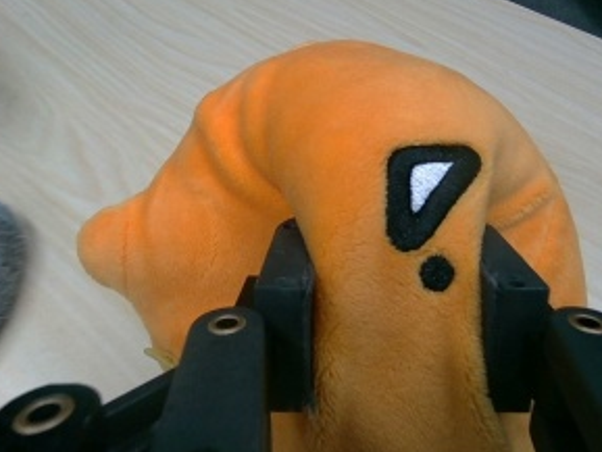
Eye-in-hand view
* **point (71, 182) observed depth:** 26.6 cm
* **point (265, 153) → the orange plush toy at (350, 180) length:** 3.1 cm
* **point (71, 182) → point (207, 340) length:** 23.4 cm
* **depth to the orange plush toy at (350, 180):** 8.1 cm
* **viewer distance to point (76, 284):** 22.8 cm
